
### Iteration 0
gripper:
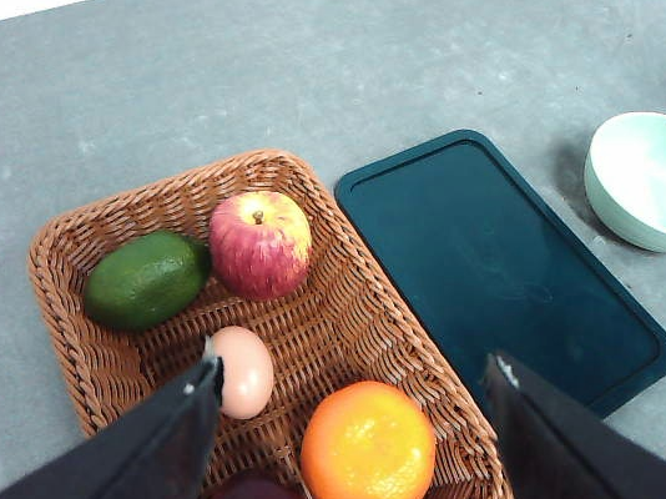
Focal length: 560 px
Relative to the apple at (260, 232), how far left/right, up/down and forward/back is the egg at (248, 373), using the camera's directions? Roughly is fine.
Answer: 0 cm left, 9 cm down, 2 cm back

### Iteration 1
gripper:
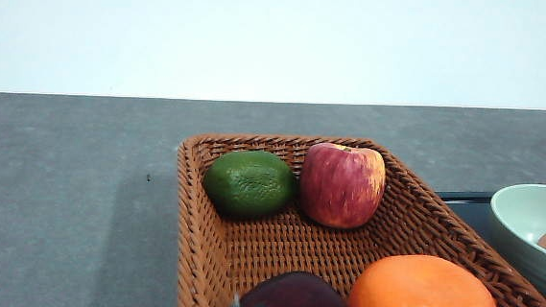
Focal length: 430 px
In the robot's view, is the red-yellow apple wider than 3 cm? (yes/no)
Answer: yes
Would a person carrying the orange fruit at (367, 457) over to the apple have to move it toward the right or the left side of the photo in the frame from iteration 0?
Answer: left
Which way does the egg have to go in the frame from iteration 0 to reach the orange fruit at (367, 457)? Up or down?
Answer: down
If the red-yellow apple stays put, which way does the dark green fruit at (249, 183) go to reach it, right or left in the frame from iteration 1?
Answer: right
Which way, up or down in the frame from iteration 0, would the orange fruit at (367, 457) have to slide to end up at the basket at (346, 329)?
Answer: up
